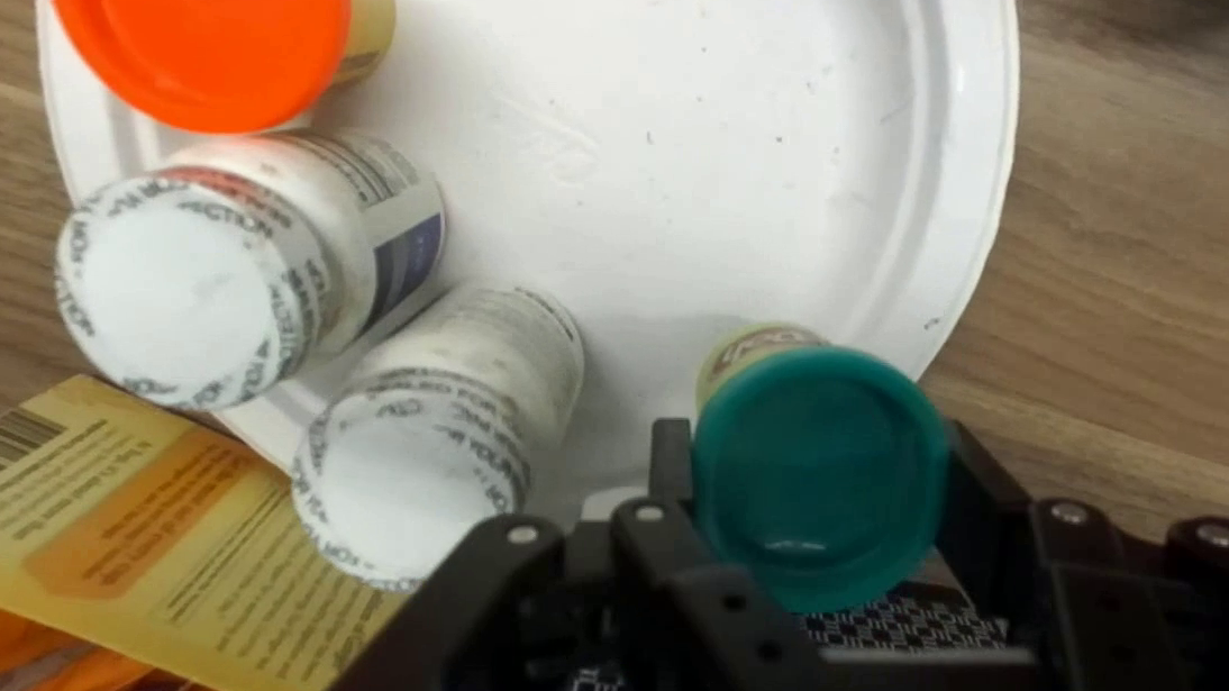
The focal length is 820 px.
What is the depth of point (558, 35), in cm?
19.8
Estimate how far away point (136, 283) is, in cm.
13.2
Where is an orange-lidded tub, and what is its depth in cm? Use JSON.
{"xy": [206, 26], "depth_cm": 14.7}
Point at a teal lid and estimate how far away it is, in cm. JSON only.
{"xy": [815, 498], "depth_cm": 15.7}
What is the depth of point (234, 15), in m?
0.146
